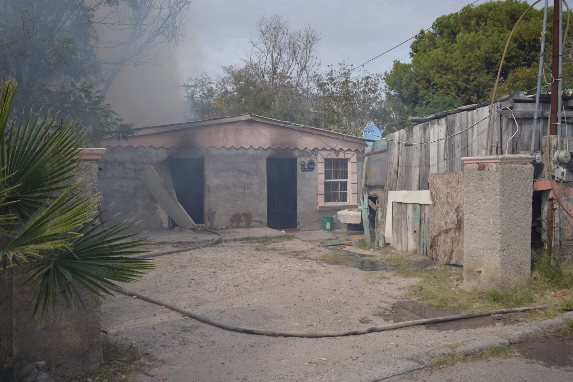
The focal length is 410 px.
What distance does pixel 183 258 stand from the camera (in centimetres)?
843

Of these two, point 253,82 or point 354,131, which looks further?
point 253,82

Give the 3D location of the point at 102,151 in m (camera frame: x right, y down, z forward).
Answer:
(-1.60, -0.35, 3.61)

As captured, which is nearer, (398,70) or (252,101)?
(398,70)

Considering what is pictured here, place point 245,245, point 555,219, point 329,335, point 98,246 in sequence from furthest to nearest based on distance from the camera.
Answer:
point 245,245 → point 555,219 → point 329,335 → point 98,246

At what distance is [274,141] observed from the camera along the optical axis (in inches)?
507

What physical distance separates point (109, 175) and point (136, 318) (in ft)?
24.9

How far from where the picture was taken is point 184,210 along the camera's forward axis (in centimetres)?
1194

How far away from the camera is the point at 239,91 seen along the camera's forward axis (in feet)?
88.7

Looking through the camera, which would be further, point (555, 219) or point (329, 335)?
point (555, 219)

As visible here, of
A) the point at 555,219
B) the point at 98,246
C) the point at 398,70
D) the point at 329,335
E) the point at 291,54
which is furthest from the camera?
the point at 291,54

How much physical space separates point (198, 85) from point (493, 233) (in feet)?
87.5

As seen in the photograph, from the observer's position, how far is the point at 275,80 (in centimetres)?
2597

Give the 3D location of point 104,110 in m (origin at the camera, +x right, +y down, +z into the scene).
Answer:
(-4.55, -2.00, 10.34)

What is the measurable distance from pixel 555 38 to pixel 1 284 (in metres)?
7.48

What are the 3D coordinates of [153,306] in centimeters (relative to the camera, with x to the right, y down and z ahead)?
(-166, 144, 518)

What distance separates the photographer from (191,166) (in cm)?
1241

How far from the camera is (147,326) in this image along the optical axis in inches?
175

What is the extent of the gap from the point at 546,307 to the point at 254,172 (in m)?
9.10

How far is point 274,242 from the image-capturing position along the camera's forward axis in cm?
1072

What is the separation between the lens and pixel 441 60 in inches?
660

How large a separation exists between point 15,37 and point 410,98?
1480cm

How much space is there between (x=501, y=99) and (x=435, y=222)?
7.69 feet
